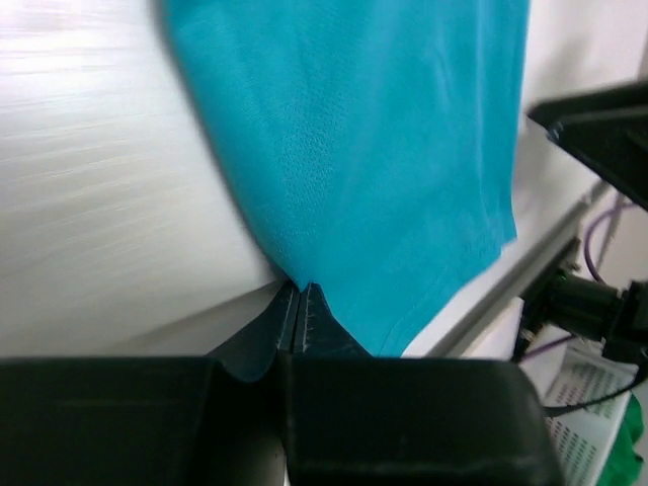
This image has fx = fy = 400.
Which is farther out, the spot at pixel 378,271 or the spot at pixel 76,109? It would be the spot at pixel 378,271.
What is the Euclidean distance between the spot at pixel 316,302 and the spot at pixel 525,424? 3.5 in
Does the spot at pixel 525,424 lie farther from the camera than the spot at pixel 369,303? No
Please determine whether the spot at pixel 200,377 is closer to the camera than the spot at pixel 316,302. Yes
